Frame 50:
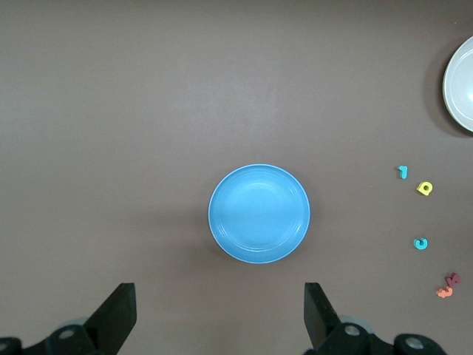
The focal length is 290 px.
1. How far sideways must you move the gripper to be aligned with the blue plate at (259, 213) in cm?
right 5.1 centimeters
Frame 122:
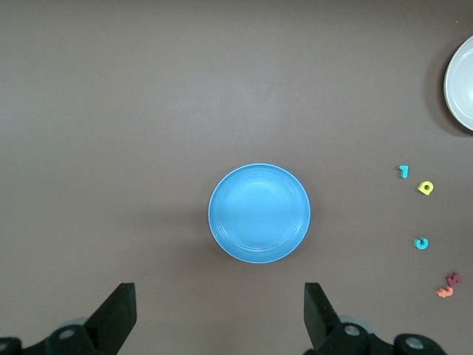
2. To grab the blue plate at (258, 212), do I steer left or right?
right
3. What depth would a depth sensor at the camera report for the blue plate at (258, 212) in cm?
approximately 57.1 centimeters
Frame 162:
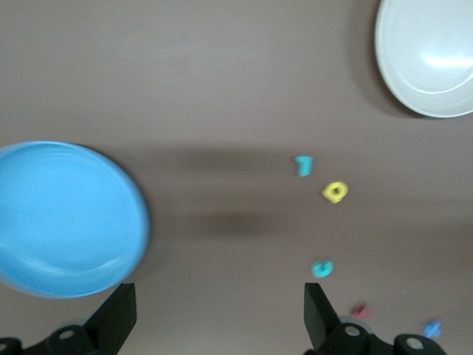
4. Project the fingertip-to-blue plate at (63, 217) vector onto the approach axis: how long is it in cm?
approximately 19.0 centimeters
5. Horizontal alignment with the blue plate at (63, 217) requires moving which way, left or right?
left
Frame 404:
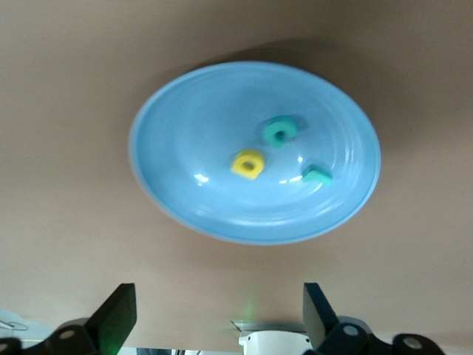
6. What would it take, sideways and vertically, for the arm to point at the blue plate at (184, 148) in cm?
left 3.5 centimeters / up 8.2 centimeters
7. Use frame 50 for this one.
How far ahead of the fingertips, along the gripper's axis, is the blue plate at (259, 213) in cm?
approximately 40.7 centimeters
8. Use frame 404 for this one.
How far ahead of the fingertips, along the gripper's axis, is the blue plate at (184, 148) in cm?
approximately 8.5 centimeters
